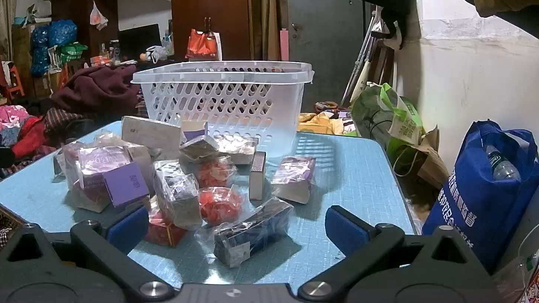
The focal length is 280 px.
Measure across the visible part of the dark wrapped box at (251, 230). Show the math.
Actual size ≈ 8.3 cm
Opposite edges: (214, 255), (292, 205)
Apparent size = sqrt((292 - 214)^2 + (255 - 205)^2) = 93 px
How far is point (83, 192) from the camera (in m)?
0.28
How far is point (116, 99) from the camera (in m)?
1.10
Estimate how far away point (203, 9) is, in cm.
246.4
